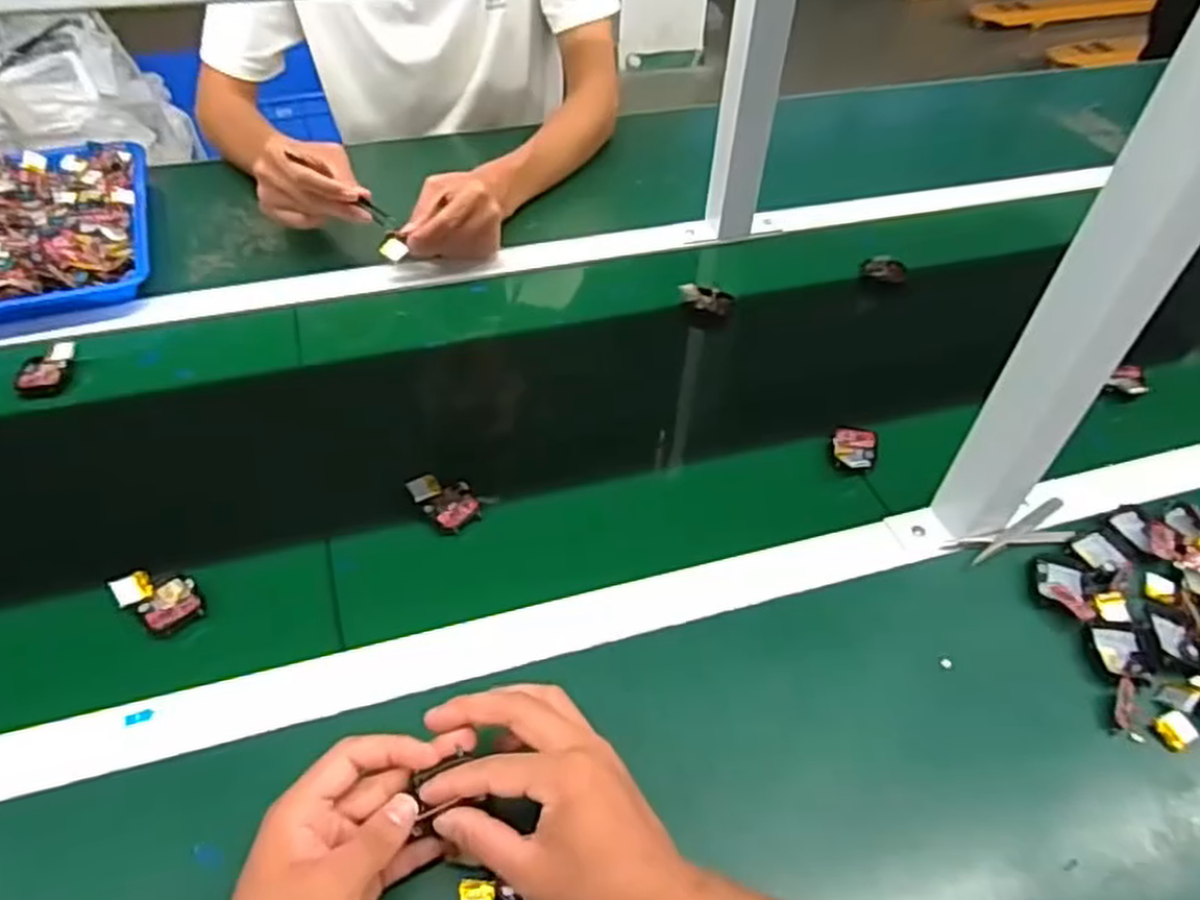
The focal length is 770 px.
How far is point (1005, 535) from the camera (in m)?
0.56
